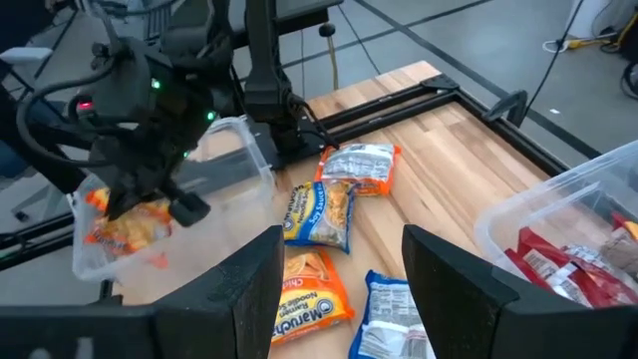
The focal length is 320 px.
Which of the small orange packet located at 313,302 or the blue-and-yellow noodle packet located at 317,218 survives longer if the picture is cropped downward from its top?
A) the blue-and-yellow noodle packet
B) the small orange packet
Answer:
B)
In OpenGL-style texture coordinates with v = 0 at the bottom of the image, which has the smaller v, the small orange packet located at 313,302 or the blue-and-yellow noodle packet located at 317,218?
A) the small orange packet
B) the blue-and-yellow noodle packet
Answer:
A)
